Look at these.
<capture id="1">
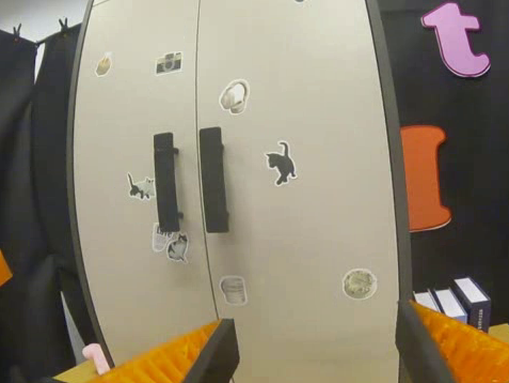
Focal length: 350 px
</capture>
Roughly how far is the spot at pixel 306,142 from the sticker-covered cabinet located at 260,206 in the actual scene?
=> 108 millimeters.
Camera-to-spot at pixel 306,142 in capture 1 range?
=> 415 millimeters.
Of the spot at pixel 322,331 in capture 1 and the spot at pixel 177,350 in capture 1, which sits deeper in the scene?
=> The spot at pixel 322,331 in capture 1.
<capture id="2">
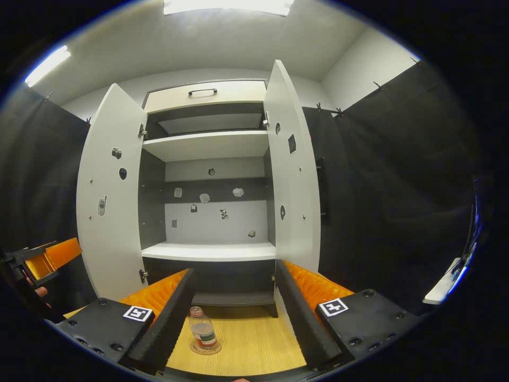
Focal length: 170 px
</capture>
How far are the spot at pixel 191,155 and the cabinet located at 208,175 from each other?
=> 144 millimeters.
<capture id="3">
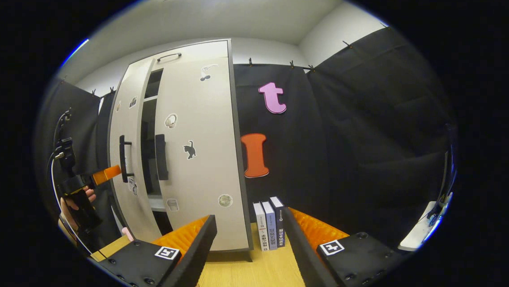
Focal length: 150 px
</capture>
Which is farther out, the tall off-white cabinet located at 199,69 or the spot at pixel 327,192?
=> The spot at pixel 327,192.
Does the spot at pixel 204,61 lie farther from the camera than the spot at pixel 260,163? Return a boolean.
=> False
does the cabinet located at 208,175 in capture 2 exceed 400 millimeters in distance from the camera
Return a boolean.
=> True
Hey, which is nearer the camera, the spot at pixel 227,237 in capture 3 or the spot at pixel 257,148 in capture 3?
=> The spot at pixel 227,237 in capture 3.
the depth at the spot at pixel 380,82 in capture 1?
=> 391 millimeters.
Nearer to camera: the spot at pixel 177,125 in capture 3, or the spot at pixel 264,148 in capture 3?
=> The spot at pixel 177,125 in capture 3.
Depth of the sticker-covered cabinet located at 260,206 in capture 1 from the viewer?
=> 433 millimeters.
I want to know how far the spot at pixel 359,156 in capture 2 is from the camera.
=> 1043 millimeters.
